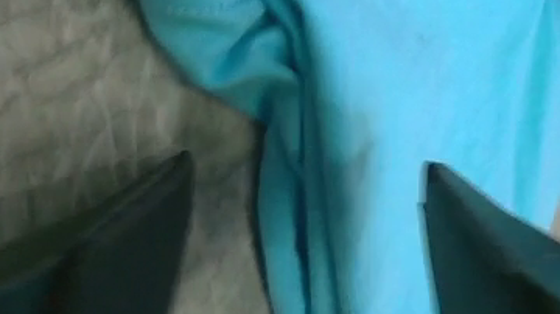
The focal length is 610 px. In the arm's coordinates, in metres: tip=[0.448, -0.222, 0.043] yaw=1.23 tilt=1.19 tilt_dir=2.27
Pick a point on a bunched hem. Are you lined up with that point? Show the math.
Bunched hem: pixel (299, 235)
Where the gripper would land, going straight down: (228, 167)
Error right in the image: about 0.015 m
Error up in the image: about -0.019 m
Image right, in the arm's axes = (cos(yaw), sin(yaw)) = (cos(1.23), sin(1.23)) = (0.334, 0.942)
Image up, in the arm's axes = (-sin(yaw), cos(yaw)) = (-0.942, 0.334)
Move = error right * image right + error up * image up = 0.015 * (0.334, 0.942) + (-0.019) * (-0.942, 0.334) = (0.023, 0.008) m
Goal = tip + move = (0.448, -0.222) + (0.023, 0.008) = (0.471, -0.214) m
Length of the move = sqrt(0.023^2 + 0.008^2) = 0.024 m
Lined up (within 0.02 m)? 0.024 >= 0.02, so no
